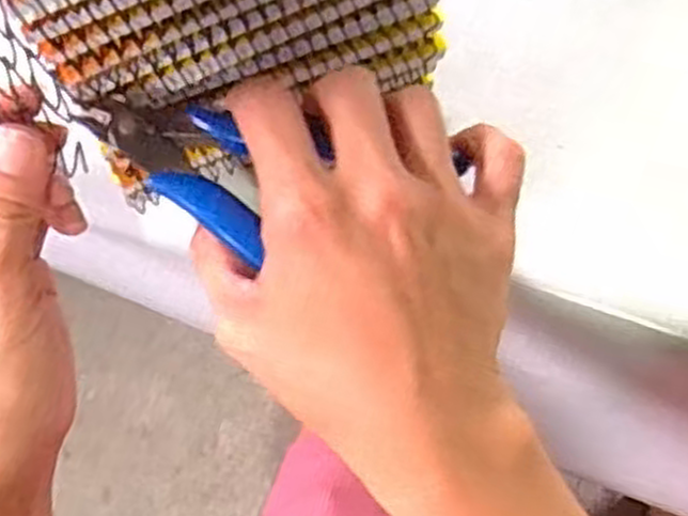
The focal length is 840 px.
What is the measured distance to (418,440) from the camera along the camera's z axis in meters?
0.23

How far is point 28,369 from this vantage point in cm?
26.3

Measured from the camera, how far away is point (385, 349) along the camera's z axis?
22.6cm

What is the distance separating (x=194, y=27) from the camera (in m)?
0.26

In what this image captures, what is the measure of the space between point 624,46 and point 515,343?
5.33 inches

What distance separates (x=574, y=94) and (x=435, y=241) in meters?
0.15

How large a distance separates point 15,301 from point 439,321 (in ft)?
0.42

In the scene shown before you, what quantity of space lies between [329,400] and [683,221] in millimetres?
174

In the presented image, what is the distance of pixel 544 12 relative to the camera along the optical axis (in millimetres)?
363

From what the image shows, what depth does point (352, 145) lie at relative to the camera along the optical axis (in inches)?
9.45

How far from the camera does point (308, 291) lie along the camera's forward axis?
230mm

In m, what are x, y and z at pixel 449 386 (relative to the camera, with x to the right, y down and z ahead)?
(0.029, 0.036, 0.229)

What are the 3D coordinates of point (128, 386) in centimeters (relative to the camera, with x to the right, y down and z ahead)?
(-28.3, 17.1, 111.5)

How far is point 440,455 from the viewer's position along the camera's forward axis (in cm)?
22.6

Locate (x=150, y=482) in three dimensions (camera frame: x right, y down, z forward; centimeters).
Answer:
(-24.8, 29.0, 107.9)

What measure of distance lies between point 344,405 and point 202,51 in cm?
12.5

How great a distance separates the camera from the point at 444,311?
9.20 inches

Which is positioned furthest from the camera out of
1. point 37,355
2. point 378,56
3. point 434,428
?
point 378,56

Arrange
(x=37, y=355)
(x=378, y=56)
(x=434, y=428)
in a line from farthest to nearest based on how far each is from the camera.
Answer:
(x=378, y=56)
(x=37, y=355)
(x=434, y=428)

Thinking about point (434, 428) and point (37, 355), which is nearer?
point (434, 428)

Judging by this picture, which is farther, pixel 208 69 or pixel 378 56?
pixel 378 56

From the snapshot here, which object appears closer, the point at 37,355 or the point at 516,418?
the point at 516,418

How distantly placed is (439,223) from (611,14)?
0.18 m
